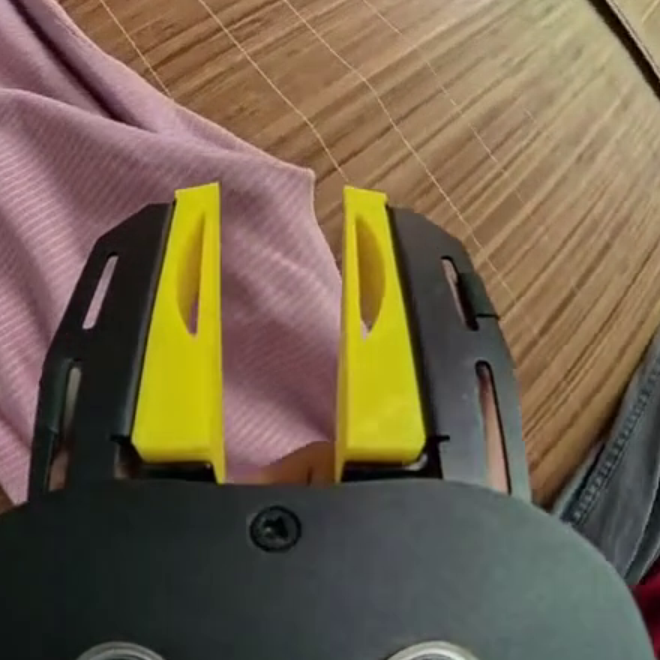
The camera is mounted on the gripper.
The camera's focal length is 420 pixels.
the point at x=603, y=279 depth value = 43 cm
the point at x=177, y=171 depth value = 27 cm
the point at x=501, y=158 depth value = 38 cm
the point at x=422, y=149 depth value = 36 cm
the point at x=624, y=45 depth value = 42 cm
